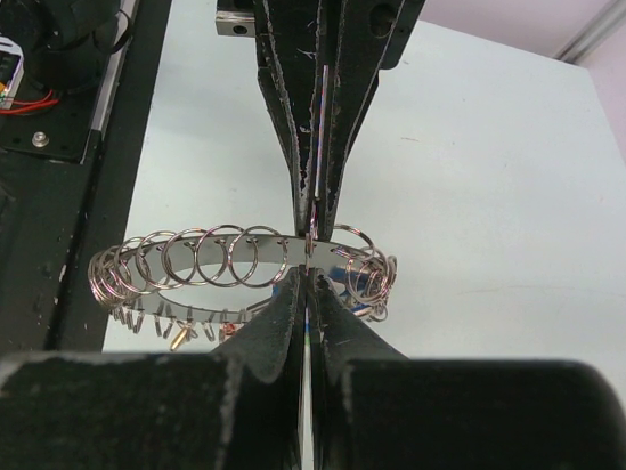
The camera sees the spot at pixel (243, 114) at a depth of 50.9 centimeters.
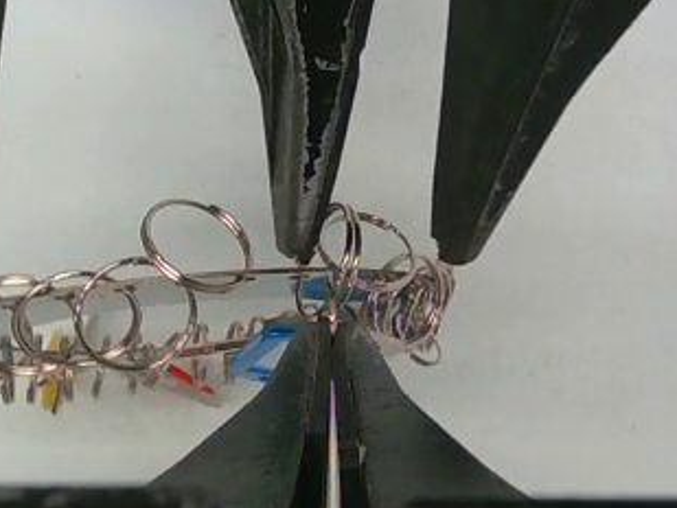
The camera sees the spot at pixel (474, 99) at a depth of 13.7 centimeters.
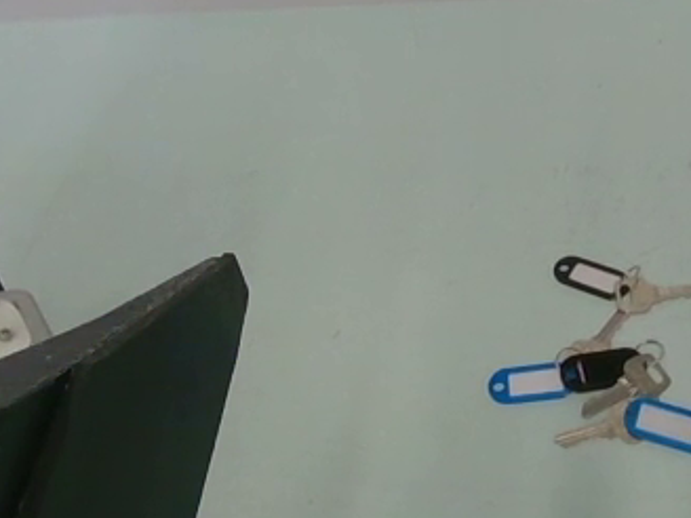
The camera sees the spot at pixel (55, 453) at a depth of 9.4 centimeters.
